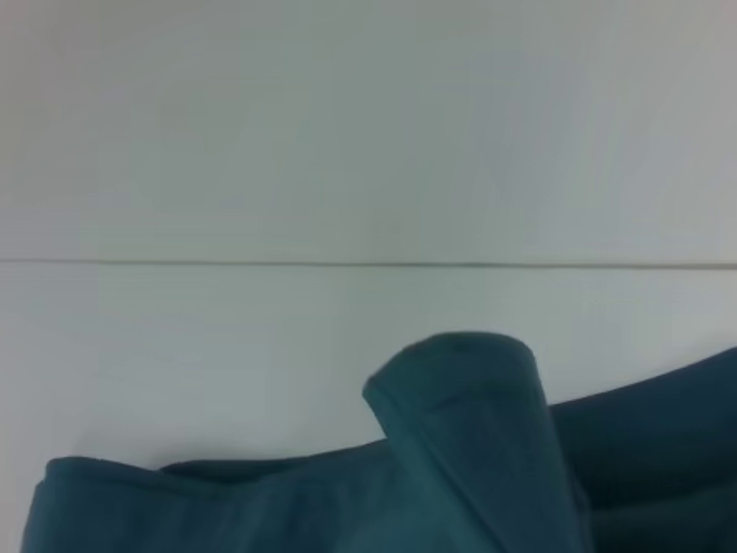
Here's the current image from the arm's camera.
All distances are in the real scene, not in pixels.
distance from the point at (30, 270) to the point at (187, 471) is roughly 17 centimetres
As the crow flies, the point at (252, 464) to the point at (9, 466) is 12 centimetres.
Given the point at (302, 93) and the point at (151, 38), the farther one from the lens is the point at (151, 38).
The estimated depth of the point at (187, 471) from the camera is 37 centimetres.
